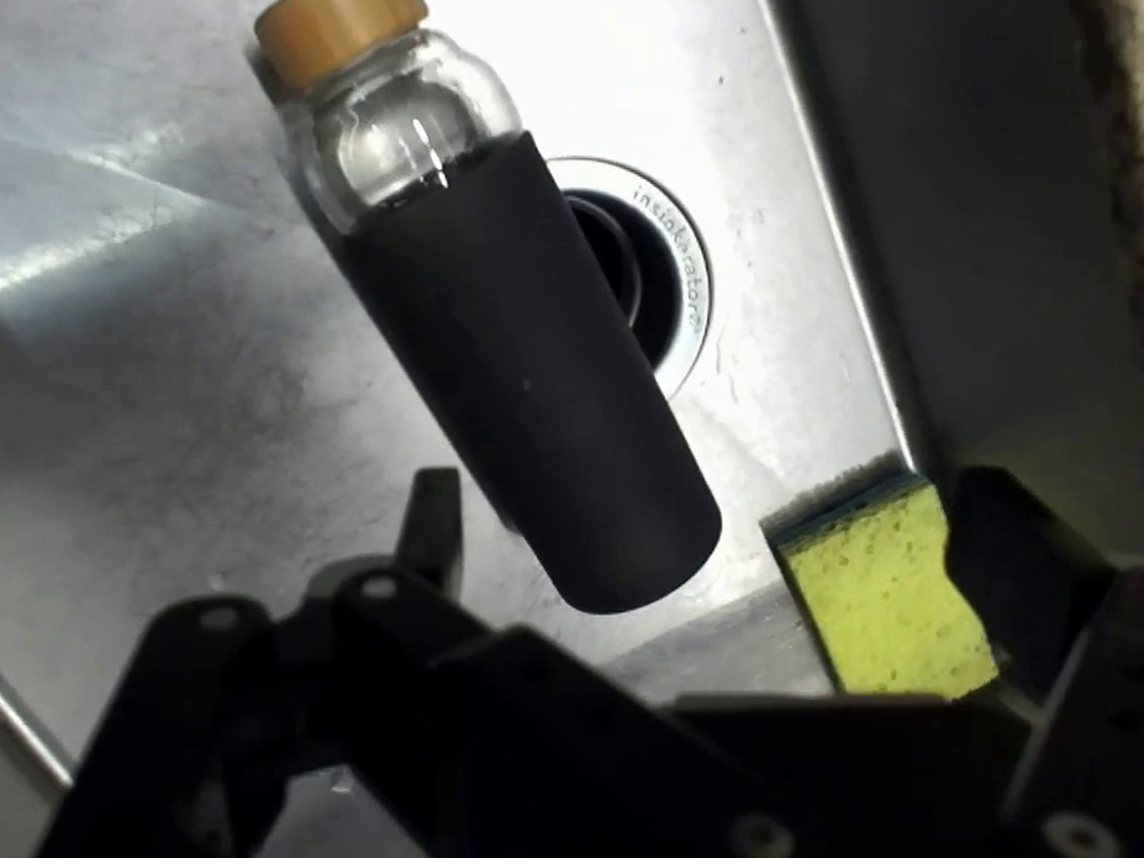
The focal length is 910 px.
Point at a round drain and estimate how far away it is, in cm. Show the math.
Location: (681, 264)
Endpoints: (603, 162), (699, 351)
Size in pixels = √((699 - 603)² + (351 - 162)²) = 212 px
Physical size ≈ 9.1 cm
Distance = focal length × physical size / size in pixels = 910 × 9.1 / 212 = 39.1 cm
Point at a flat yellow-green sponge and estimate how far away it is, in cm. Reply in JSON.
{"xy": [890, 593], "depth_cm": 43.0}
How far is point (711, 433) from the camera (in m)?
0.407
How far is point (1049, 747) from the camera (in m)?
0.080
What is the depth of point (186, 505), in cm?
36.1
